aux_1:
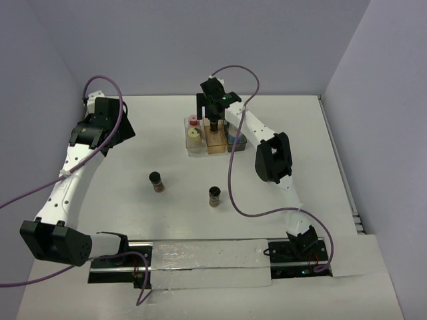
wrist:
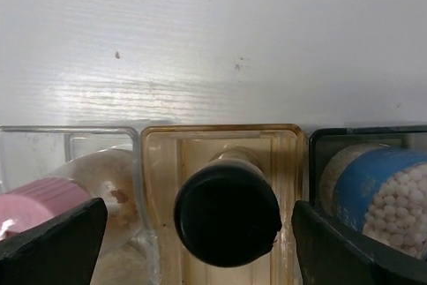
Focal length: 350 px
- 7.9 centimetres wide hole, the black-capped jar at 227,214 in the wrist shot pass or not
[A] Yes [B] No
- A
